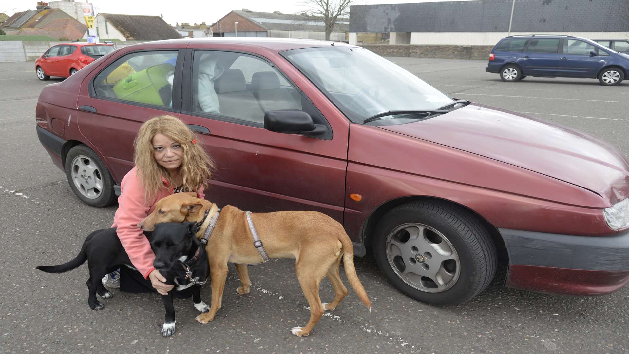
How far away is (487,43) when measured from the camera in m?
44.3

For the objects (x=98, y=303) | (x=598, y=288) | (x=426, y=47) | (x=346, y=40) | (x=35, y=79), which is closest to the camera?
(x=598, y=288)

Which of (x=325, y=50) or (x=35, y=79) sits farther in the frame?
(x=35, y=79)

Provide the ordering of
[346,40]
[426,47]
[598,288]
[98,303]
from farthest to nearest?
[346,40] > [426,47] > [98,303] > [598,288]

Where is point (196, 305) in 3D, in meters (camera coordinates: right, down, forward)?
(-0.74, 0.81, 2.67)

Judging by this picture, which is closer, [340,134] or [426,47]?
[340,134]

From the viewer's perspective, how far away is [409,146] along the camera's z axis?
2506mm

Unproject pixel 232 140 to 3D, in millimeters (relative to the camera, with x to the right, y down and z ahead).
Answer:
(-584, -261, 3045)

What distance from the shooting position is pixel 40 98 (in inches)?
168

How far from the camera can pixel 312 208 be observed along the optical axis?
2.85 metres

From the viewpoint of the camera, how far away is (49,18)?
63094mm

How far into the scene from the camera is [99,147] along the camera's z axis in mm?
3777

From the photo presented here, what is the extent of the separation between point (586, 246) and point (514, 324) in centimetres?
67

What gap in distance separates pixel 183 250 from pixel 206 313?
0.56 metres

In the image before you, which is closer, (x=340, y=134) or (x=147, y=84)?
(x=340, y=134)

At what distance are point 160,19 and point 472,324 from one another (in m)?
70.0

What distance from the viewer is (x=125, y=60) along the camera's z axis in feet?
12.5

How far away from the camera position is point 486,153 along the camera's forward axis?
95.0 inches

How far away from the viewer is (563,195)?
217 centimetres

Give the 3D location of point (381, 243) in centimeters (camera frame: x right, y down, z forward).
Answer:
(43, 42, 273)

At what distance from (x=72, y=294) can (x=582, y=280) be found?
3.09 m

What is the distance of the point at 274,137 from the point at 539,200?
1618 millimetres

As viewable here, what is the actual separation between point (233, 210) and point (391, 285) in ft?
3.89
